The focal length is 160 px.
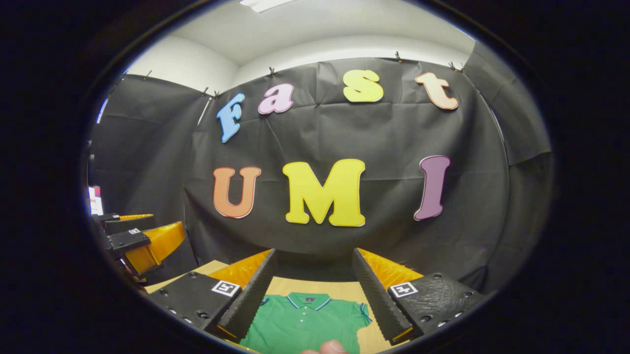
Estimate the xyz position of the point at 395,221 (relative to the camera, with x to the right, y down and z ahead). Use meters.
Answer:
(0.328, 0.187, 0.568)

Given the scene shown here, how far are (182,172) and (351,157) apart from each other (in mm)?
995

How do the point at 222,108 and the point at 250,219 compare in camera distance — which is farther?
the point at 222,108

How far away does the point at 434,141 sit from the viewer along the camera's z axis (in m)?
0.536

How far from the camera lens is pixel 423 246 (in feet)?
1.756

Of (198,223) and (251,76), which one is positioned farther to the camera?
(251,76)

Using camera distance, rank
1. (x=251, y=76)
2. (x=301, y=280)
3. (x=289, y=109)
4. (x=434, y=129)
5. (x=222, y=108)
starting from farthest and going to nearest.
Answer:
(x=251, y=76)
(x=222, y=108)
(x=289, y=109)
(x=301, y=280)
(x=434, y=129)

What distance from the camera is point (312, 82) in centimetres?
74.2

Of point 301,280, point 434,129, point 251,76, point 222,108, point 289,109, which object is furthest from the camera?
point 251,76

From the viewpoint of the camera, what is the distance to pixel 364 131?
0.636 m

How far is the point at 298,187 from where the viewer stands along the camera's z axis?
0.672 metres

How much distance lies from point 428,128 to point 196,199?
4.361ft

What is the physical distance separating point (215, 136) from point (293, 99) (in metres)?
0.560

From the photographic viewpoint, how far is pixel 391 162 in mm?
589

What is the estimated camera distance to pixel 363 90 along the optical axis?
26.10 inches

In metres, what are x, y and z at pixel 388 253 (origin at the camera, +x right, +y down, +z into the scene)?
(0.323, 0.364, 0.578)

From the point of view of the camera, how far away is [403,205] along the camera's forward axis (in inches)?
21.96

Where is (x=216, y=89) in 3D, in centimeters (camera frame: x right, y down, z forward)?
(-101.3, -106.4, 108.5)

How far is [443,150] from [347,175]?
1.540ft

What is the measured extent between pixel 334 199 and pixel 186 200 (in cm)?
89.9

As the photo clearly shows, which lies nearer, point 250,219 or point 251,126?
point 250,219

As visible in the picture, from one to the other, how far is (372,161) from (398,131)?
0.211 m

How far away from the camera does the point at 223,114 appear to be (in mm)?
864
